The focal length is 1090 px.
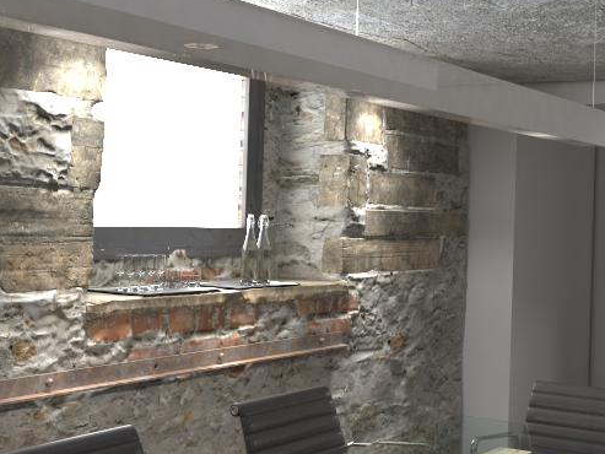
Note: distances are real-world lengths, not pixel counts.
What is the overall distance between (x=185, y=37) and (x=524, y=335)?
484 cm

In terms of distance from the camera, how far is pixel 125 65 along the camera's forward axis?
437 centimetres

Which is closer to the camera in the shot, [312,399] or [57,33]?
[57,33]

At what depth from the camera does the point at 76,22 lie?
1510 mm

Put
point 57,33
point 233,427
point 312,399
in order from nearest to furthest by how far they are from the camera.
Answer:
point 57,33, point 312,399, point 233,427

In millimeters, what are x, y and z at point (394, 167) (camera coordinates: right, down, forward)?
(463, -300, 5460)

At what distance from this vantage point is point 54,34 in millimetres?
1549

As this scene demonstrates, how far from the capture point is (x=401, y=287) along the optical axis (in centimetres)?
554

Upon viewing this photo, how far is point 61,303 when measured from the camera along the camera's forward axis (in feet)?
11.7

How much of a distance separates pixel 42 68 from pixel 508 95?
1.54 meters

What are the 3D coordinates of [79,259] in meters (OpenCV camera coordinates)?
(-0.74, 0.11, 3.65)

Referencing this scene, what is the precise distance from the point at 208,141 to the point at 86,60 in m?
1.23

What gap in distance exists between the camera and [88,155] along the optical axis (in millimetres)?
3653

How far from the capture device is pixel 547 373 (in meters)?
6.56

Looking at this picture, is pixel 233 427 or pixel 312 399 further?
pixel 233 427

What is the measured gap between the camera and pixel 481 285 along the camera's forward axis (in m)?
6.16

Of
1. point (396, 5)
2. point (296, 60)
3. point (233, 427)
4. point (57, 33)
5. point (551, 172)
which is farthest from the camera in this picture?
point (551, 172)

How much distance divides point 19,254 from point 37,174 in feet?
0.85

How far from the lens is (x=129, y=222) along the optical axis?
442 centimetres

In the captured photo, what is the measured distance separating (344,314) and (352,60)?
304 centimetres

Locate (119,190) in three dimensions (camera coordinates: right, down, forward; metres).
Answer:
(-0.73, -0.15, 4.37)

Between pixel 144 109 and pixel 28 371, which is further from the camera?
pixel 144 109

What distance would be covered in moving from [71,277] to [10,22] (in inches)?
88.5
